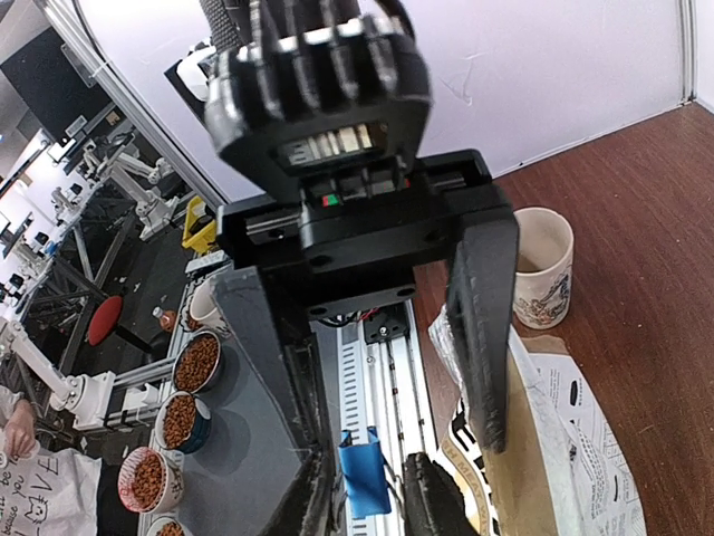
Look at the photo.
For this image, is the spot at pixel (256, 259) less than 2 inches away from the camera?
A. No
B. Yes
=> A
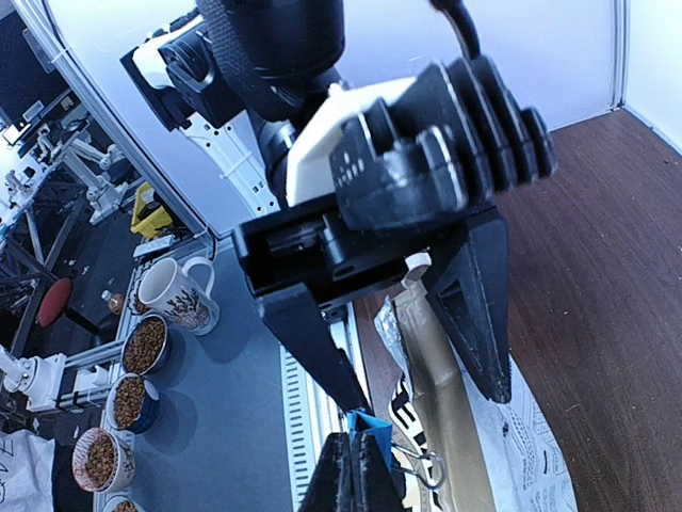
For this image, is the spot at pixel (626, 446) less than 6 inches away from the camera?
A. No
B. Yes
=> A
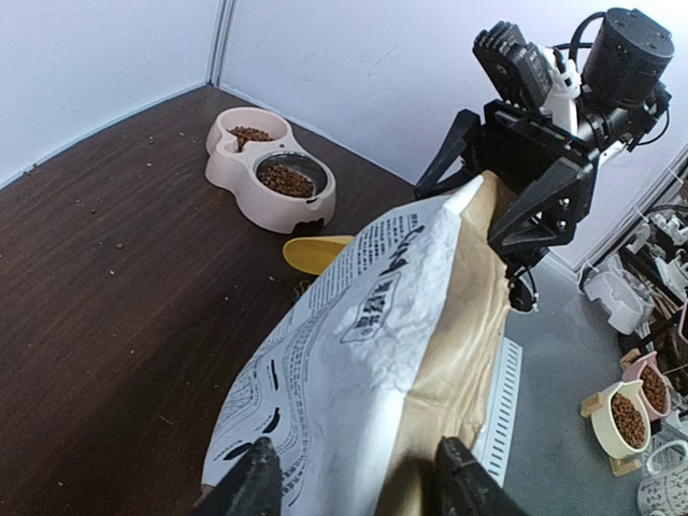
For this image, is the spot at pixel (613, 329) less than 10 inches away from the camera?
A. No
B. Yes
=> A
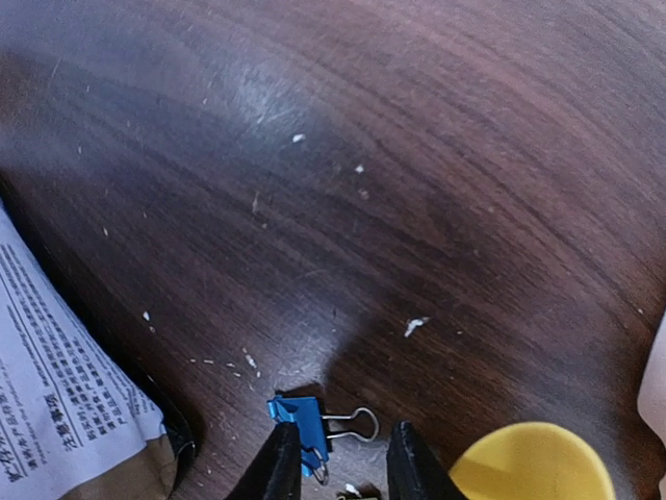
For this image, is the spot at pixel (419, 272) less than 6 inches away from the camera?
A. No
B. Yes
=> B
